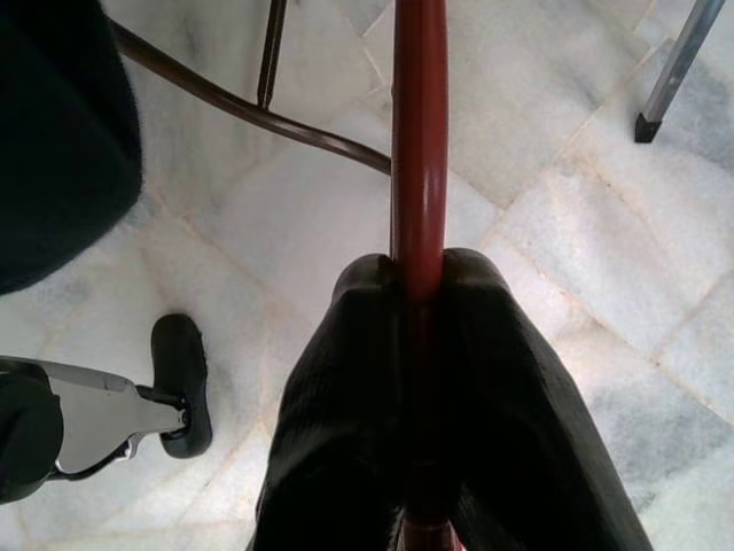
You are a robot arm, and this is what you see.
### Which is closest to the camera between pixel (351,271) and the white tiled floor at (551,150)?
I'd say pixel (351,271).

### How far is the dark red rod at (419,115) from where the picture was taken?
Looks like 77 millimetres.

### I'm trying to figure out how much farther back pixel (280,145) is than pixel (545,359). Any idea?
Pixel (280,145) is 580 millimetres farther back.

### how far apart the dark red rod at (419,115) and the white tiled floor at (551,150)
About 623 millimetres, straight-line.

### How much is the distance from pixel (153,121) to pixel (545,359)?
~716 millimetres

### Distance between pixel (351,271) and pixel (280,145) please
About 597 millimetres.

